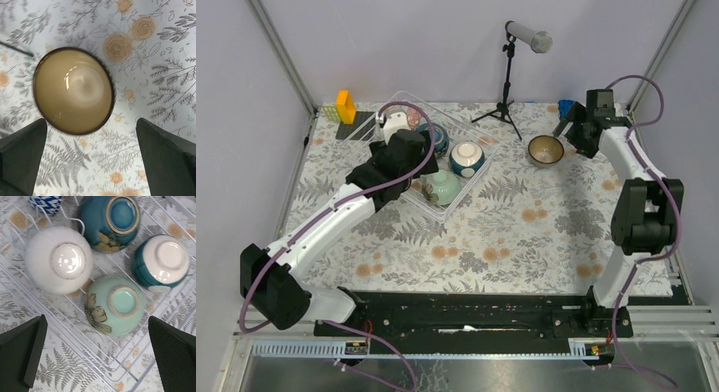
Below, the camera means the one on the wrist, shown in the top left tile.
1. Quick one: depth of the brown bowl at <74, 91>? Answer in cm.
around 26.8 centimeters
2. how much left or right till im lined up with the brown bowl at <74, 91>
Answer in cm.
2.7 centimeters left
